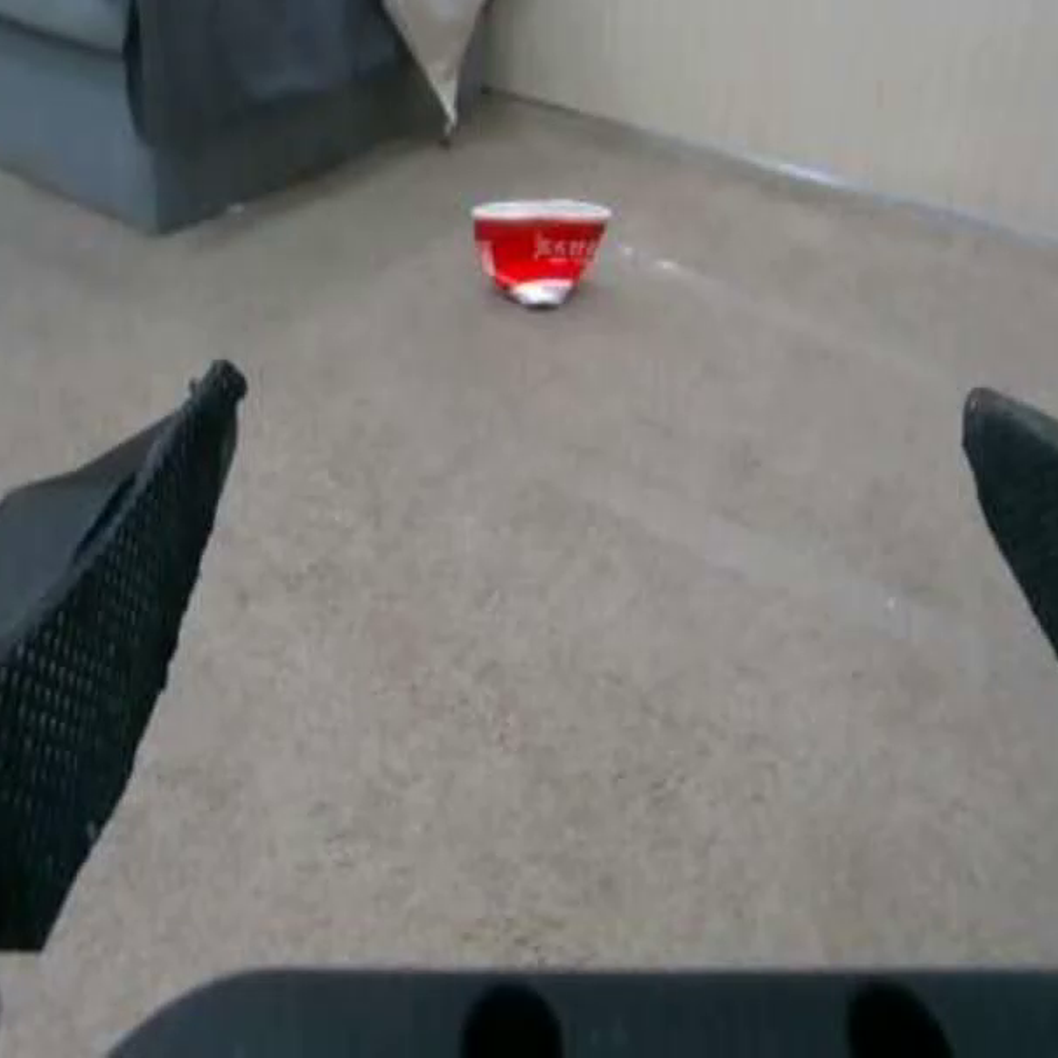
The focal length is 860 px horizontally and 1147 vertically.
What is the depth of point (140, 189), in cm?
101.4
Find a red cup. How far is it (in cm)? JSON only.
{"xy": [535, 243], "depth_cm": 94.9}
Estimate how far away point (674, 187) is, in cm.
128.4
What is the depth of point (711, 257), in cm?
110.5
